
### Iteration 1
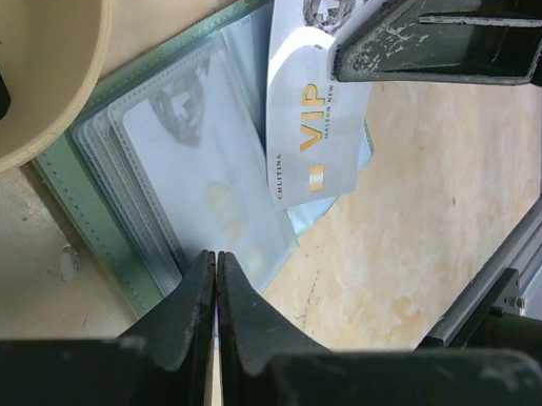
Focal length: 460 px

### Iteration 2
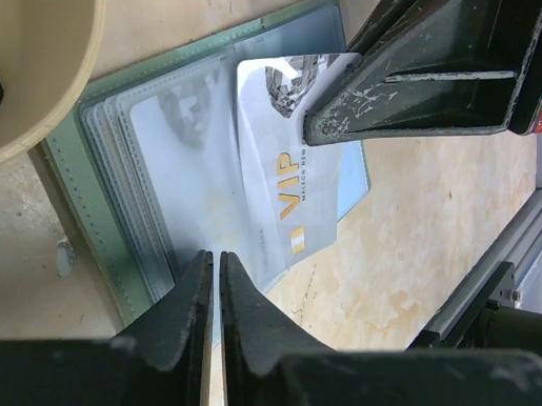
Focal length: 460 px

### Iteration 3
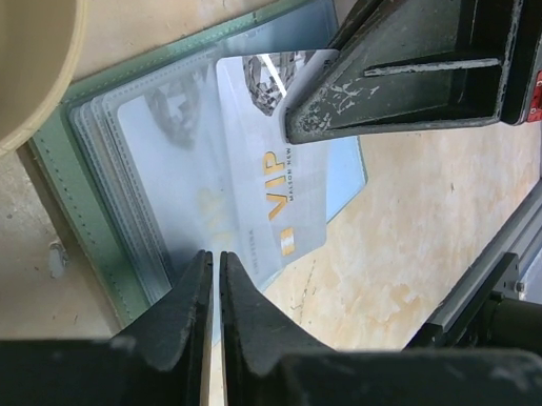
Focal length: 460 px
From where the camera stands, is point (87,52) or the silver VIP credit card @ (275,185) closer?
Point (87,52)

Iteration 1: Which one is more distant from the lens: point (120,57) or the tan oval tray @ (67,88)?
Point (120,57)

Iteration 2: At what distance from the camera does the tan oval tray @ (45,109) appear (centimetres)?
8.1 centimetres

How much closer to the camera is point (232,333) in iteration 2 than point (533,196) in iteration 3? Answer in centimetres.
51.2 centimetres

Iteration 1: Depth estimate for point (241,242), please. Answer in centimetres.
16.7 centimetres

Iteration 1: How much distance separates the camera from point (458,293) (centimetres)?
40.3 centimetres

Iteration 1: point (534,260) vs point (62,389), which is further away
Point (534,260)

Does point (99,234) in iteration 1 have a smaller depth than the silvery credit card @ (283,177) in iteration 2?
Yes

